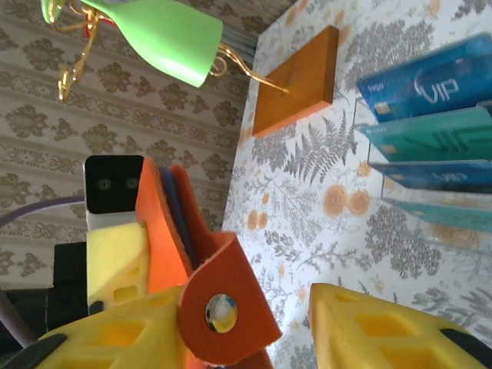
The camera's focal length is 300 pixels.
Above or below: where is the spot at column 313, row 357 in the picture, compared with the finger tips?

below

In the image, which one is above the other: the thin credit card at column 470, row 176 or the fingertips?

the thin credit card at column 470, row 176

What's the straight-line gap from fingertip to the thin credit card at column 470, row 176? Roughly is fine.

0.17 meters

